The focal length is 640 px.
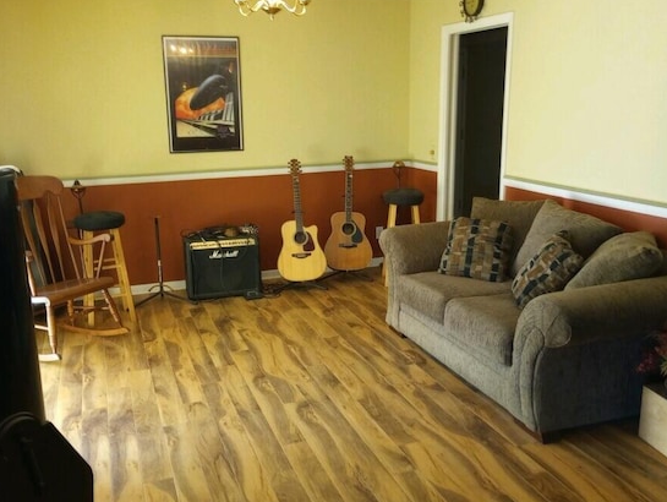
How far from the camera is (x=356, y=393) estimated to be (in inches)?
132

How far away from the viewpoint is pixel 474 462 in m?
2.69

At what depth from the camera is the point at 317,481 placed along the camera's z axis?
2.57 metres

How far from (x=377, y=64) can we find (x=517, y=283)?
286 cm

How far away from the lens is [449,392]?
3341 millimetres

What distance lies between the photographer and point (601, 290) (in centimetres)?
276

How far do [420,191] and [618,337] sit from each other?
2.81 m

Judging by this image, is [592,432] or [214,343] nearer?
[592,432]

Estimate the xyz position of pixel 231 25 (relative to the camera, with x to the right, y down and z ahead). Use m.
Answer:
(-0.80, -1.77, 4.99)

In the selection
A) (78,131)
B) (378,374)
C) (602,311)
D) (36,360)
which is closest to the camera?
(36,360)

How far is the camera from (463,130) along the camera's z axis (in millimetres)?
5281

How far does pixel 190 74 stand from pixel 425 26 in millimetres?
1976

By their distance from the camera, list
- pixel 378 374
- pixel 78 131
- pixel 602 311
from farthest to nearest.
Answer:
pixel 78 131
pixel 378 374
pixel 602 311

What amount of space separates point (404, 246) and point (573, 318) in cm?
150

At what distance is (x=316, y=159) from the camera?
5484mm

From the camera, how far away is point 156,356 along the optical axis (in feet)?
12.8

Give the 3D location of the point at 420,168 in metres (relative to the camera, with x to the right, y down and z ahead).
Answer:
(0.77, -0.73, 5.62)

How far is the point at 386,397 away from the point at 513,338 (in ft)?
2.48

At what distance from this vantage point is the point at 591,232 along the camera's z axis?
334 centimetres

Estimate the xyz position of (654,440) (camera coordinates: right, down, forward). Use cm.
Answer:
(138, 81, 275)

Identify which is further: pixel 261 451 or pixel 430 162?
pixel 430 162

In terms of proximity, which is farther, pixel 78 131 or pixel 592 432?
pixel 78 131

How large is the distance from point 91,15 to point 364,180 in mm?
2538
